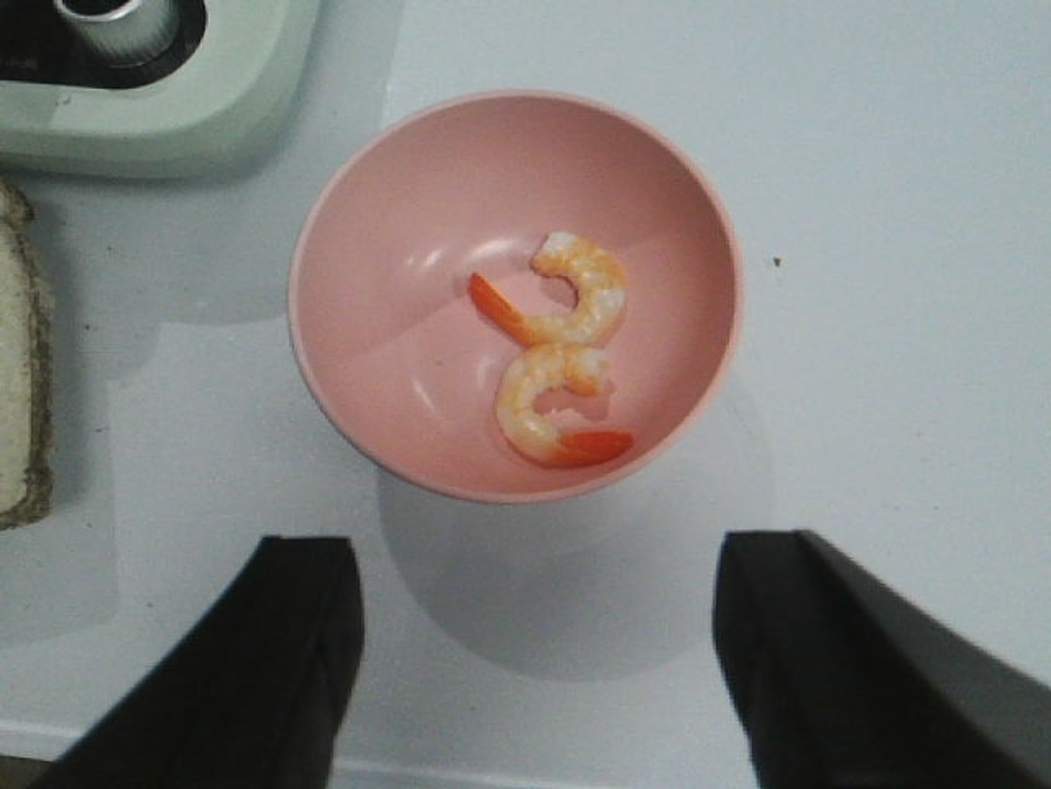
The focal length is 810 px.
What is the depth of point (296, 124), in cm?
33.3
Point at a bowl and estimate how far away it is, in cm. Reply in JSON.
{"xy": [457, 189], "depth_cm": 28.1}
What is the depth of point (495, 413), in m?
0.276
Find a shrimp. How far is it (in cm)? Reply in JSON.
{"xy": [552, 365], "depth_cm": 27.5}
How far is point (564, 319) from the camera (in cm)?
28.6
